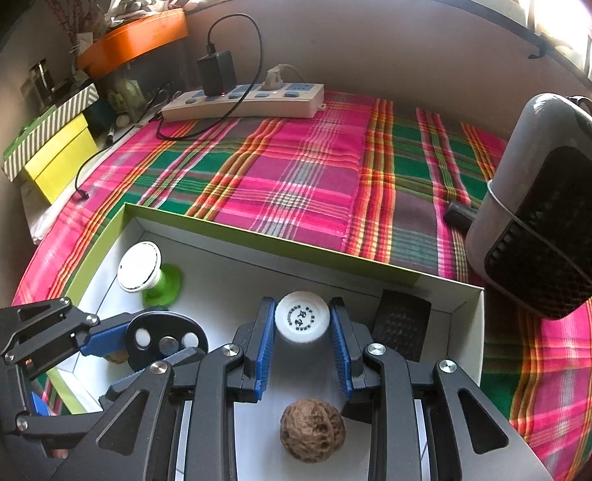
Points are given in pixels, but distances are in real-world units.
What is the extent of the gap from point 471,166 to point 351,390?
26.6cm

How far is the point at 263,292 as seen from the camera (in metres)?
0.137

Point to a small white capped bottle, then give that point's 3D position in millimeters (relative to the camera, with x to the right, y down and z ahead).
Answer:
[301,321], at (3, 38, 107)

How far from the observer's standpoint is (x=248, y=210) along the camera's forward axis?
0.588 ft

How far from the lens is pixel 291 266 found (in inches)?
5.17

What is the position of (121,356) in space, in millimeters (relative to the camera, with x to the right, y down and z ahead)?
(-114, 74, 110)

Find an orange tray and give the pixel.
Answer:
[134,38]

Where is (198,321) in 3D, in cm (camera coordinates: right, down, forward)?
(-5.8, 4.8, 12.9)

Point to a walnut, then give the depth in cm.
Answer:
(313, 430), 7.3 cm

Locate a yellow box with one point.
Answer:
(57, 159)

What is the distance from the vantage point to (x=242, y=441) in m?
0.088

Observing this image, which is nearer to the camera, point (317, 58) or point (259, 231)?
point (259, 231)

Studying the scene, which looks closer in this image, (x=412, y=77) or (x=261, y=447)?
(x=261, y=447)

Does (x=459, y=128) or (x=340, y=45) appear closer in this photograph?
(x=459, y=128)

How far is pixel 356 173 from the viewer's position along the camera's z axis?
199 mm

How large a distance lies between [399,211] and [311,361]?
4.93 inches

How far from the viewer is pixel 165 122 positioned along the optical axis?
0.320m

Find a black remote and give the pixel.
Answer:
(400,326)

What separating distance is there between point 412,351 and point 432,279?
3.5cm

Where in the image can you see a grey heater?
[541, 225]

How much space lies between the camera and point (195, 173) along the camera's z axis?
21.5 centimetres

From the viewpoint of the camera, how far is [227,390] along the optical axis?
62mm

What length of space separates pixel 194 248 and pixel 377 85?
1.217 feet
